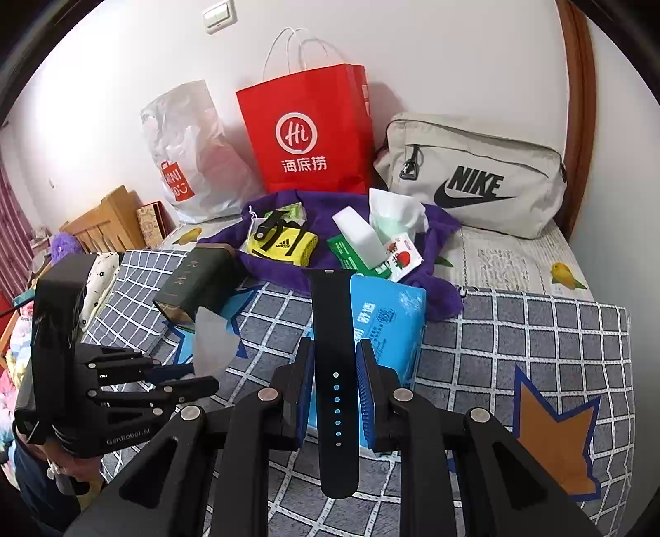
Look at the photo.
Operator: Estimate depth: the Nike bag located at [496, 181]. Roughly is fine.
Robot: Its depth is about 32 cm.
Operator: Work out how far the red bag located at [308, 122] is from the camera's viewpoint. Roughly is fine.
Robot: I'd say 38 cm.
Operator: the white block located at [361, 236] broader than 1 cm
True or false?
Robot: True.
